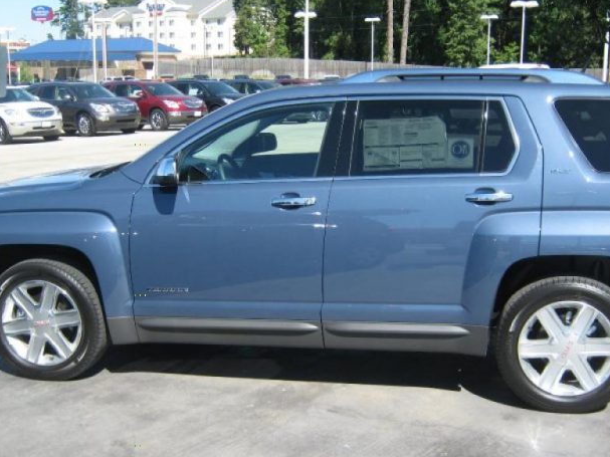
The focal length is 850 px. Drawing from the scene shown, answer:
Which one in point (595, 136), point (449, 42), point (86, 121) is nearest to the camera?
point (595, 136)

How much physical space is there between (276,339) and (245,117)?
136 cm

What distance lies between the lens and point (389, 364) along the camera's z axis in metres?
5.76

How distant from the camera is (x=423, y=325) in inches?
189

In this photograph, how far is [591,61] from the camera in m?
15.6

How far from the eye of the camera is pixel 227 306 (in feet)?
16.6

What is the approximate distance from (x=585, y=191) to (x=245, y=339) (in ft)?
7.01

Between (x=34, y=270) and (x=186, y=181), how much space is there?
1121 mm

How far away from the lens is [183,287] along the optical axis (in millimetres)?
5102

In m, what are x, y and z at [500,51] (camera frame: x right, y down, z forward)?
(17.43, -15.73, 75.22)

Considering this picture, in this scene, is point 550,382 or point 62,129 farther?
point 62,129

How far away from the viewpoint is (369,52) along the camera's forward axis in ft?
263

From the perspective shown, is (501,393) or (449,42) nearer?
(501,393)

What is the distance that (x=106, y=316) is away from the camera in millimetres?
5277

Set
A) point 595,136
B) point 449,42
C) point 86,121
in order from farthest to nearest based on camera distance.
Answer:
point 449,42
point 86,121
point 595,136

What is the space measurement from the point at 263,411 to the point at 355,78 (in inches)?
85.1

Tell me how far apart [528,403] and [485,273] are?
83 cm

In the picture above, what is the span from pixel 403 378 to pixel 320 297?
0.96 m

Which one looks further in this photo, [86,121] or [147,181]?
[86,121]

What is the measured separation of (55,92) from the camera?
2710cm

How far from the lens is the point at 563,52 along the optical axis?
48.9 ft

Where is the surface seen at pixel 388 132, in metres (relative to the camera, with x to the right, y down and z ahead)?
(0.49, -0.56, 4.97)

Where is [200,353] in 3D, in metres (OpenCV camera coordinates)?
(-0.74, 0.89, 6.06)
